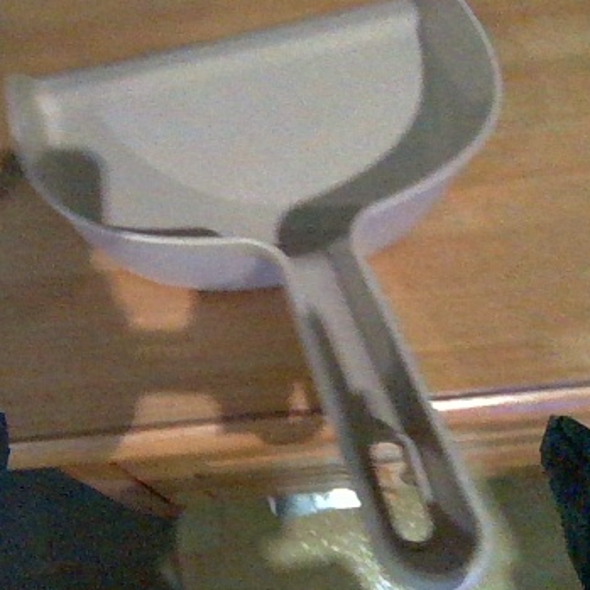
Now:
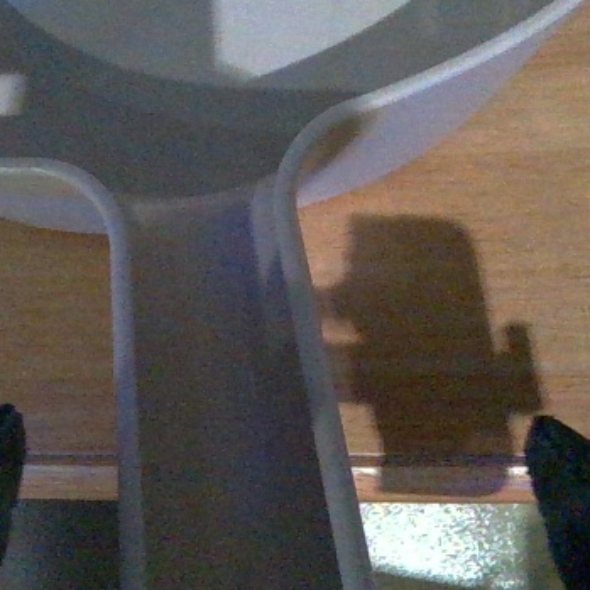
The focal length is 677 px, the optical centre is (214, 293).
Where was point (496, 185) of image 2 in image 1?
[444, 249]
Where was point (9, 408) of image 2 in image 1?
on the gripper
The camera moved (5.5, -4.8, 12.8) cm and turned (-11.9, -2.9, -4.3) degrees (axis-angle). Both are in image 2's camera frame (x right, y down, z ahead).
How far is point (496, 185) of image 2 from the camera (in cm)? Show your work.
Match in image 1: (444, 249)
Lens distortion: small
Corrected for the turn = (444, 249) rotated by (11.9, 2.9, 4.3) degrees = (500, 122)
Disparity in y = 122 - 185 = -63 px
Pixels from centre = 122 - 293 = -171 px
Depth = (focal length * move down - pixels from centre * move ahead) / disparity = (677 * (-4.8) - (-171) * 12.8) / (-63) = (-3249.6 - (-2188.8)) / (-63) = -1060.8 / (-63) = 16.8 cm
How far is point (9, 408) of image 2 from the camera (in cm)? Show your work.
Match in image 1: it moves with the camera, so can't triangulate
Estimated depth ~ 9.7 cm
